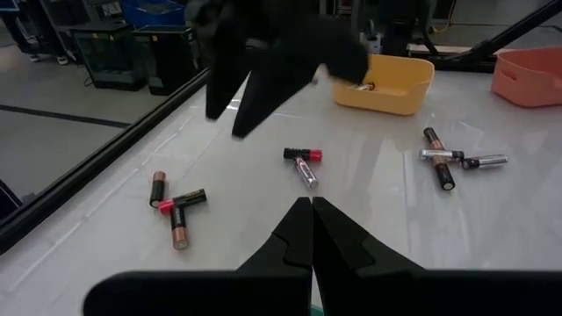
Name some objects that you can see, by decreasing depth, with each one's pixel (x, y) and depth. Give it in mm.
- blue plastic bin: [133, 13], 3042 mm
- orange plastic basket: [529, 77], 423 mm
- silver battery: [425, 154], 350 mm
- black and copper battery: [496, 161], 340 mm
- black and copper battery: [440, 164], 332 mm
- silver battery: [310, 179], 322 mm
- black and copper battery: [157, 194], 309 mm
- black and copper battery: [198, 196], 308 mm
- black and copper battery: [180, 240], 261 mm

